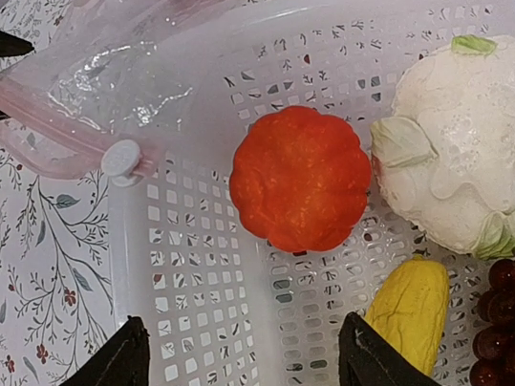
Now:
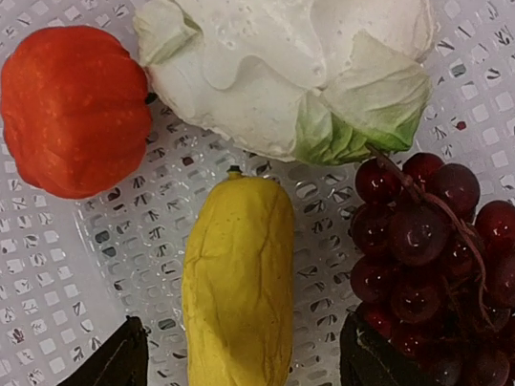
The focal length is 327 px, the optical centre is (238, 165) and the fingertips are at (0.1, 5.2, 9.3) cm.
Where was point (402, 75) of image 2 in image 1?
out of view
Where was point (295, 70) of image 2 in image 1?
[493, 198]
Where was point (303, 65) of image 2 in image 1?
[499, 197]
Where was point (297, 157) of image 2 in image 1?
[473, 252]
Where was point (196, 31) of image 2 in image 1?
[436, 155]
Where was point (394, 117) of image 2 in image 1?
out of view
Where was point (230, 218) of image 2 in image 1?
[424, 287]
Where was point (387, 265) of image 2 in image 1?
[507, 333]
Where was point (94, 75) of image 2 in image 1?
[356, 165]
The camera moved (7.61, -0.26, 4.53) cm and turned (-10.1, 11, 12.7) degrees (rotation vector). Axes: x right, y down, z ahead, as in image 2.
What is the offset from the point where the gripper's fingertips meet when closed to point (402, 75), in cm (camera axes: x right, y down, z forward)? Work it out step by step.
In image 1: out of view, so can't triangulate
Depth by eye ≈ 8.3 cm
Right of the camera ≈ 4.7 cm
Down from the camera ≈ -2.6 cm
Offset = (right, down, depth) - fingertips = (4.7, -2.6, 8.3) - (0.1, 5.2, 9.3) = (4.6, -7.8, -1.0) cm
Would the fingertips close on that exact spot? no
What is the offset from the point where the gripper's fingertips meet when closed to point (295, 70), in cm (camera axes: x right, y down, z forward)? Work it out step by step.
In image 1: (493, 198)
Lens distortion: too large to triangulate
Depth by eye ≈ 9.5 cm
Right of the camera ≈ 1.7 cm
Down from the camera ≈ -2.9 cm
Offset = (right, down, depth) - fingertips = (1.7, -2.9, 9.5) - (0.1, 5.2, 9.3) = (1.6, -8.1, 0.2) cm
Would the fingertips close on that exact spot? no
